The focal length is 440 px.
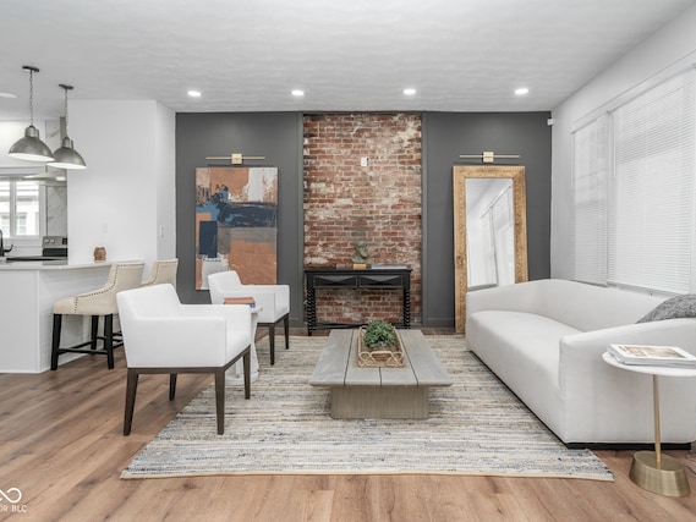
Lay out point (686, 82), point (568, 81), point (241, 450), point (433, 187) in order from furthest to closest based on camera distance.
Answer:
point (433, 187) > point (568, 81) > point (686, 82) > point (241, 450)

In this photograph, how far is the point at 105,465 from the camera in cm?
219

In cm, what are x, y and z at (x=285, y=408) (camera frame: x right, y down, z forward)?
(-40, 96, 288)

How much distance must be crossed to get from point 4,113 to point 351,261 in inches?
193

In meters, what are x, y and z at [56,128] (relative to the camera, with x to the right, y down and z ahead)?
(-3.91, -1.78, 6.07)

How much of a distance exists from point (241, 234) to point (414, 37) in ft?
10.3

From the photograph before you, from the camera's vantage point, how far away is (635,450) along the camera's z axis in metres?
2.25

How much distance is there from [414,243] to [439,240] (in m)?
0.33

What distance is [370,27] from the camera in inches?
134

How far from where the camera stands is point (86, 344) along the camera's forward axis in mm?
4095

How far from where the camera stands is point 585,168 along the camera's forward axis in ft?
15.1

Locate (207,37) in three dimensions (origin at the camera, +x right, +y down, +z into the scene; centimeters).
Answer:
(-113, -180, 360)

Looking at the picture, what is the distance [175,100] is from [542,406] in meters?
4.92

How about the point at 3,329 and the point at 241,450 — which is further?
the point at 3,329

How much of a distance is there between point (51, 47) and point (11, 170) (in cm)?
328

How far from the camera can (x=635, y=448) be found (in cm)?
225

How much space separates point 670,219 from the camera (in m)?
3.25

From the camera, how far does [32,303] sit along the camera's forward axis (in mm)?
3781

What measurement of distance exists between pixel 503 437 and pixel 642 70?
323cm

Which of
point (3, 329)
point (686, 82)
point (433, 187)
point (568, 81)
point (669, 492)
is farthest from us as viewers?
point (433, 187)

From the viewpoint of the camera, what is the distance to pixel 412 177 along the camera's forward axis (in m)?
5.60

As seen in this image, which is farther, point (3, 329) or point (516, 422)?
point (3, 329)

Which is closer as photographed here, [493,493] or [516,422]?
[493,493]
